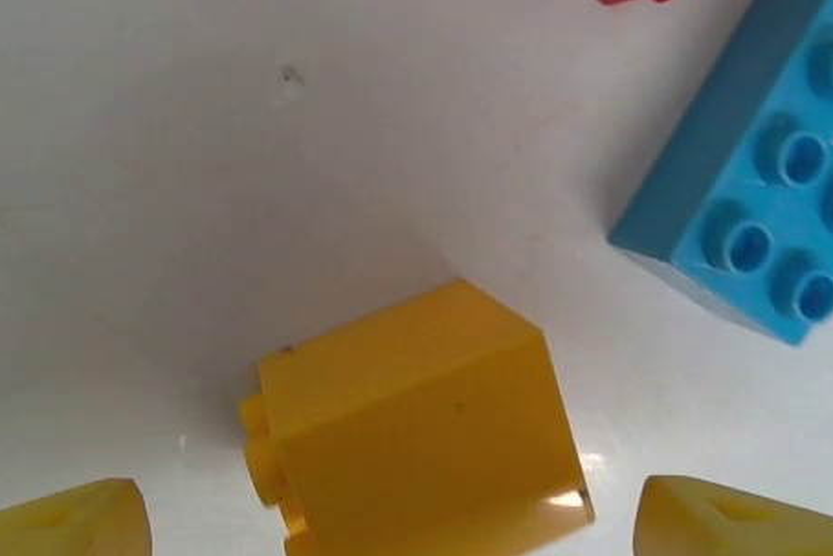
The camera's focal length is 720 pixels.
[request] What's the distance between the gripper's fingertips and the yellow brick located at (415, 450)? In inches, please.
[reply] 0.4 inches
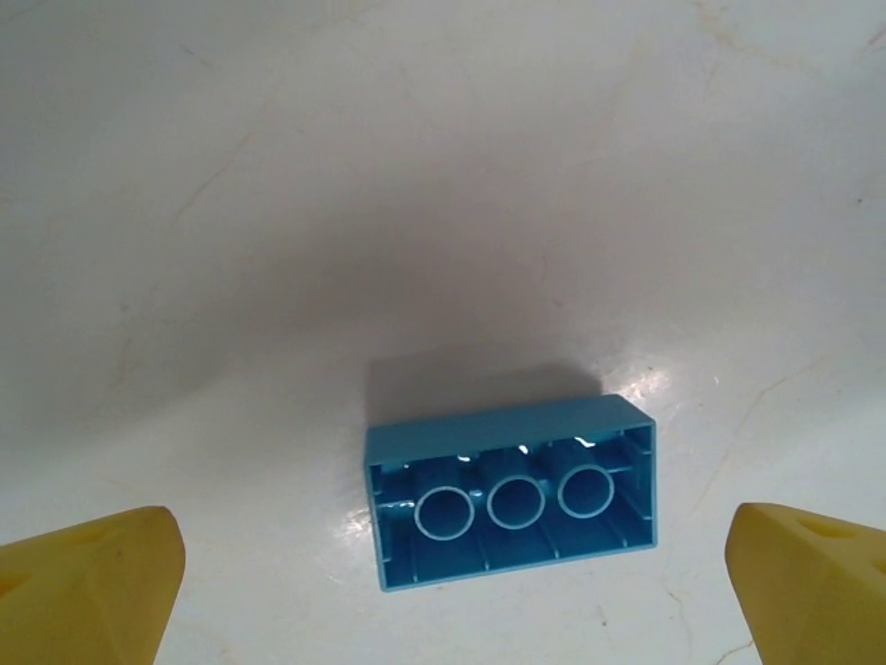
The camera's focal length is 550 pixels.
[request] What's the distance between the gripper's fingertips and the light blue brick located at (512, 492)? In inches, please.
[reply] 1.3 inches
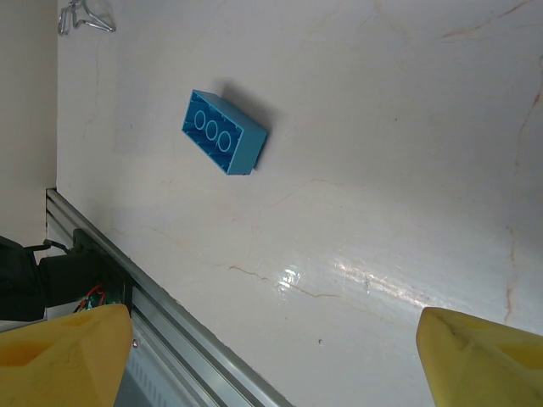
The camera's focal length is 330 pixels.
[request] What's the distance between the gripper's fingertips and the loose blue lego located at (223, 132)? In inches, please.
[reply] 5.7 inches
